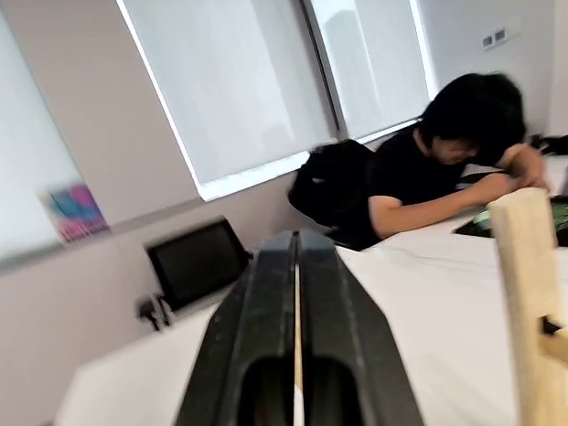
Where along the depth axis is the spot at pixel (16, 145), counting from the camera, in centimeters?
122.4 cm
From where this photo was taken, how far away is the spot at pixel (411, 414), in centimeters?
4.5 cm
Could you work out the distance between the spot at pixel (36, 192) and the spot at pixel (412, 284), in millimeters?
1558 mm
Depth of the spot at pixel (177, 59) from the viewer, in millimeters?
1535 mm
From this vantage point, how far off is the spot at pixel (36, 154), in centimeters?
125.1 cm
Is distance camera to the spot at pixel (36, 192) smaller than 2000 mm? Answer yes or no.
Yes
